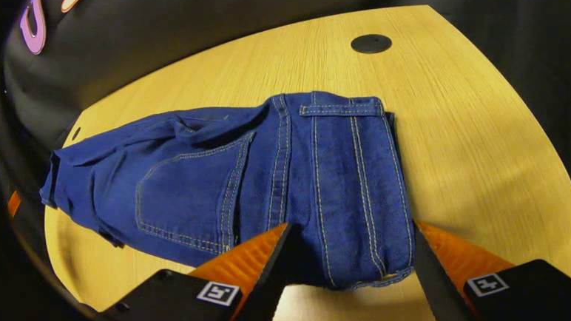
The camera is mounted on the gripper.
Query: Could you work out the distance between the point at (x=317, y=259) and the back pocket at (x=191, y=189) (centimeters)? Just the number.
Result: 13
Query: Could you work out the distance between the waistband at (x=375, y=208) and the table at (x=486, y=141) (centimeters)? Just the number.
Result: 12
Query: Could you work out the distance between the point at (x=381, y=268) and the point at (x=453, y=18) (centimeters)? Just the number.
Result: 53
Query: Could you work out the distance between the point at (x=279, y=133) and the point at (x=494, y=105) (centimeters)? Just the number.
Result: 21
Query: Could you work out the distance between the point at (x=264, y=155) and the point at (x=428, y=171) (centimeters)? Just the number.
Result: 13
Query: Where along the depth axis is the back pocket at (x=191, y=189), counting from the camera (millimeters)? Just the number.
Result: 211
